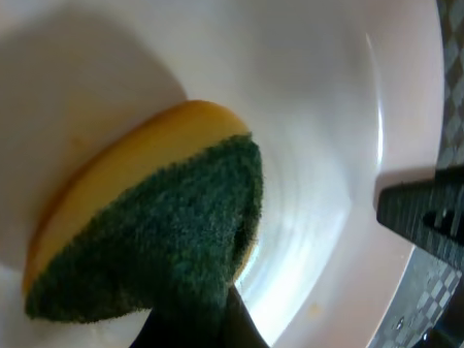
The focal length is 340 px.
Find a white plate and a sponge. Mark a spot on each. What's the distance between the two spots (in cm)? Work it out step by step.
White plate: at (23, 69), depth ≈ 6.8 cm
Sponge: at (142, 241), depth ≈ 7.3 cm
Gap across the image ≈ 4.3 cm
Depth gap = 7.3 − 6.8 = 0.5 cm
Straight-line distance = √(gap across the image² + depth gap²) = √(4.3² + 0.5²) = 4.3 cm
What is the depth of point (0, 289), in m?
0.077
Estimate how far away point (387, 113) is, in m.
0.134
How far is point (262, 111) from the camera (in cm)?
10.4
